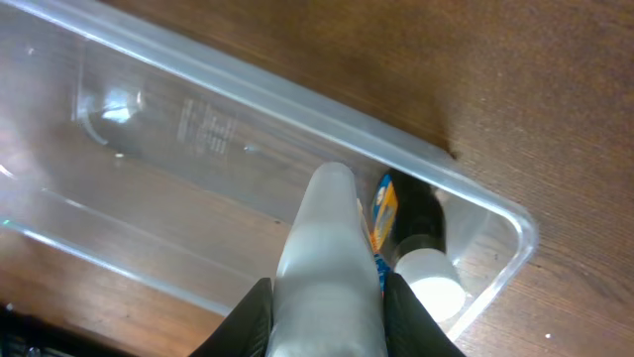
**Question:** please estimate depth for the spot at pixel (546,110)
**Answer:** I'd say 8.5 in.

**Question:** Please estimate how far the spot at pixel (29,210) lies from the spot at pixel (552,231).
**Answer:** About 18.8 in, straight-line.

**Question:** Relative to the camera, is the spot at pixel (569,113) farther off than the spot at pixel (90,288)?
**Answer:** No.

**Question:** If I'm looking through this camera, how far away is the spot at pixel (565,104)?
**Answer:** 8.4 in.

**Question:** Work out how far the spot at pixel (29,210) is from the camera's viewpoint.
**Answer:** I'd say 12.5 in.

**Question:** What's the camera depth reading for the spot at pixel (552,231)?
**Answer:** 9.9 in.

